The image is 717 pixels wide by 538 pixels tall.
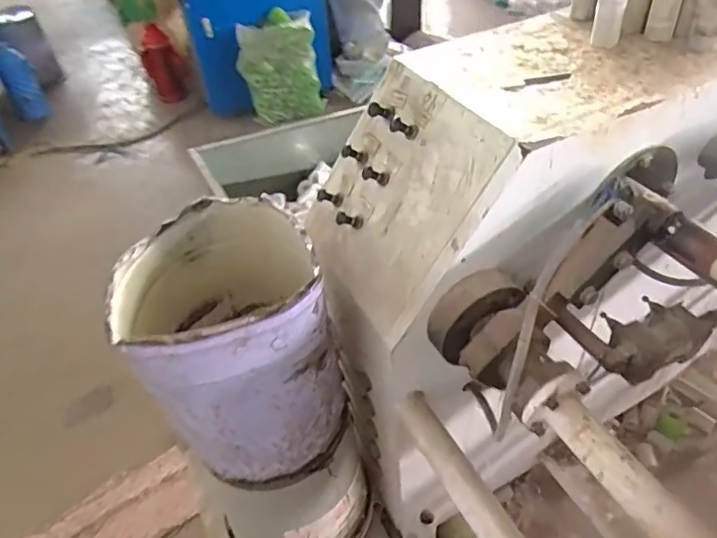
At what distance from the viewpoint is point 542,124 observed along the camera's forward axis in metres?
0.680

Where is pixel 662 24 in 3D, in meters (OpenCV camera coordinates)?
(0.453, -0.364, 0.806)

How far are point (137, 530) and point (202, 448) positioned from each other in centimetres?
71.2

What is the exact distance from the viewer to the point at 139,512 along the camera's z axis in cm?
134.8

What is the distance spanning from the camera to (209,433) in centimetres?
77.1

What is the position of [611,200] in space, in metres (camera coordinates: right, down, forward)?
(0.313, -0.085, 0.672)

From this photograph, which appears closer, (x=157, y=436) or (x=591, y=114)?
(x=591, y=114)

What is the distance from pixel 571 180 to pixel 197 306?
2.035ft

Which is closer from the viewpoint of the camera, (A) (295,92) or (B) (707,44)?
(B) (707,44)

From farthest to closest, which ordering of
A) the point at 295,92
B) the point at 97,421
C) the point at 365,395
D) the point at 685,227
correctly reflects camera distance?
the point at 295,92
the point at 97,421
the point at 365,395
the point at 685,227

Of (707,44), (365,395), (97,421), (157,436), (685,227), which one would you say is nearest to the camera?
(685,227)

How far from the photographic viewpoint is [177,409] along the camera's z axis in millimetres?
730

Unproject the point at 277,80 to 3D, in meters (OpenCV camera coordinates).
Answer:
(-0.367, -0.852, 2.538)

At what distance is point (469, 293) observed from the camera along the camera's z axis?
2.441 feet

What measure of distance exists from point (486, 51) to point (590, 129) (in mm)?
256

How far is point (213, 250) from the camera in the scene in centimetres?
90.7

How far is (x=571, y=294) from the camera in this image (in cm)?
67.7

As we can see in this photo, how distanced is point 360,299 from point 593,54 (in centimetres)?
49.8

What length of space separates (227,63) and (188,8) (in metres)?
0.286

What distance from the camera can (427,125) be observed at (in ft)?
2.547

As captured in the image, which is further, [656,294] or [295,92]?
[295,92]

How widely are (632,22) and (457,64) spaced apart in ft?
0.917

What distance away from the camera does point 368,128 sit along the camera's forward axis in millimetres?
867
